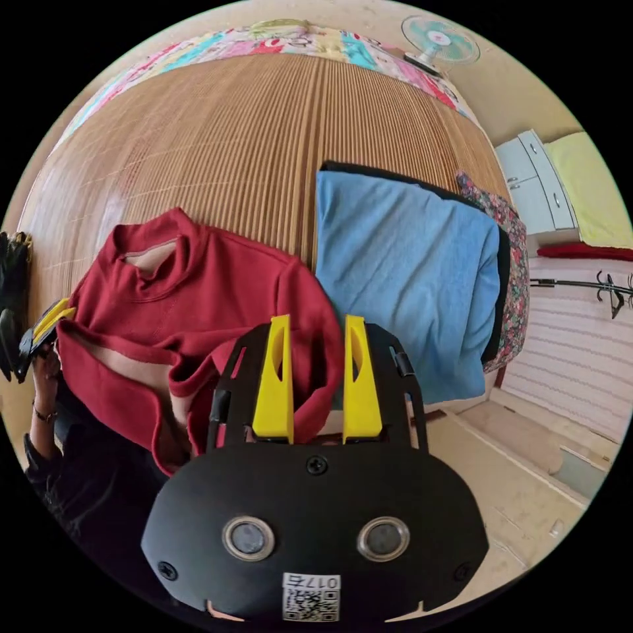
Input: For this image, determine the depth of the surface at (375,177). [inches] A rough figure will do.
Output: 10 inches
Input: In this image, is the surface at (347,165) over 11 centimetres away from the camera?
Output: yes
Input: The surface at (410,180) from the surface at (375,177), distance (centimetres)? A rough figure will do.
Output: 8 centimetres
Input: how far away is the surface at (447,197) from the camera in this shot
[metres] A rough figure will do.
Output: 0.27 metres
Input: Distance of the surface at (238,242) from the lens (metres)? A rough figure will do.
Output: 0.30 metres
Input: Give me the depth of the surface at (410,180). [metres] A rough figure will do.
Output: 0.27 metres
